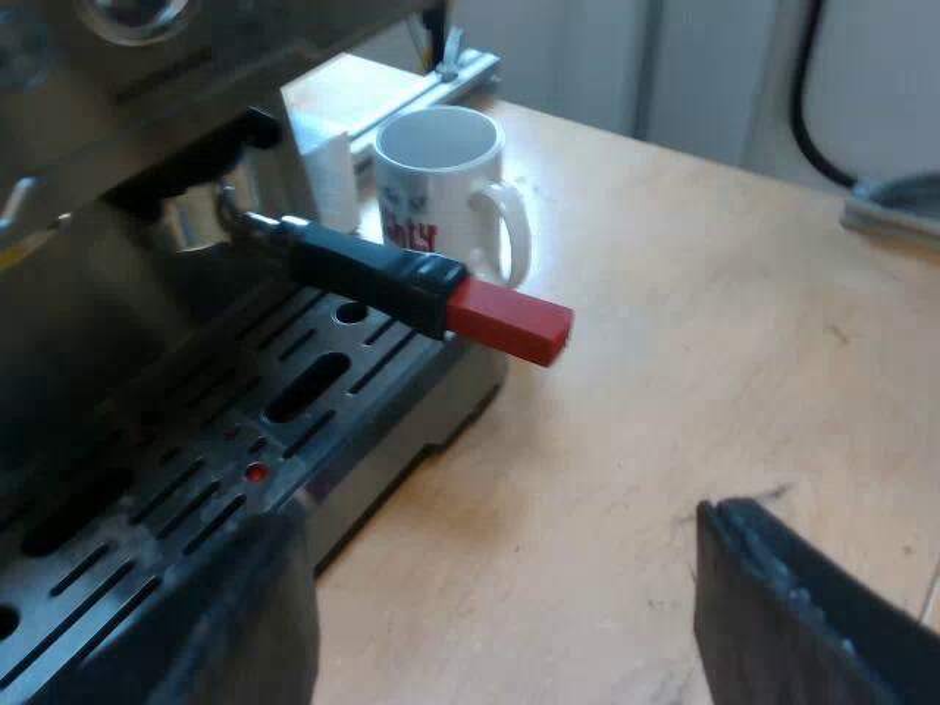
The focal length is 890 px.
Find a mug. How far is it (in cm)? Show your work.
Position in the image: (445, 197)
Endpoints: (381, 210), (518, 190)
Span in the image = √((518 − 381)² + (210 − 190)²) = 138 px
Physical span ≈ 8.9 cm
Distance = focal length × physical span ÷ span in the image = 890 × 8.9 ÷ 138 = 57.4 cm
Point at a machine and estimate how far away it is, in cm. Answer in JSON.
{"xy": [210, 414], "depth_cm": 43.3}
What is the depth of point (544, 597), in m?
0.420
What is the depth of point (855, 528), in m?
0.445
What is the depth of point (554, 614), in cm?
41.3
